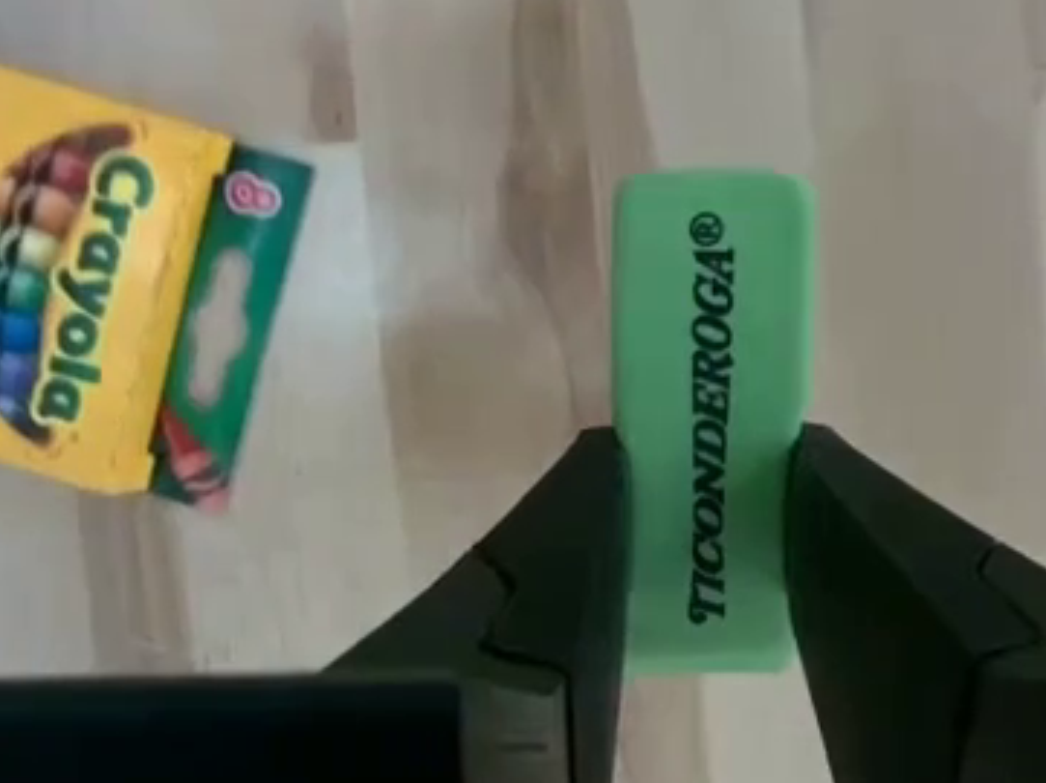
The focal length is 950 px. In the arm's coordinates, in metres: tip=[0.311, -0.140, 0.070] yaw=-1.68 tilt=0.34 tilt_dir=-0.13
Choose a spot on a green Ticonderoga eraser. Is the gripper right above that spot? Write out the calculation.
Green Ticonderoga eraser: pixel (705, 395)
Going straight down, the gripper lands at: (719, 480)
Offset right in the image: about -0.003 m
Offset up in the image: about 0.011 m
Image right, in the arm's axes = (cos(yaw), sin(yaw)) = (cos(-1.68), sin(-1.68)) = (-0.109, -0.994)
Image up, in the arm's axes = (-sin(yaw), cos(yaw)) = (0.994, -0.109)
Move = offset right * image right + offset up * image up = -0.003 * (-0.109, -0.994) + 0.011 * (0.994, -0.109) = (0.011, 0.002) m
Goal = tip + move = (0.311, -0.140) + (0.011, 0.002) = (0.322, -0.138) m
Length of the move = sqrt(0.011^2 + 0.002^2) = 0.011 m
Lined up (within 0.02 m)? 0.011 < 0.02, so yes
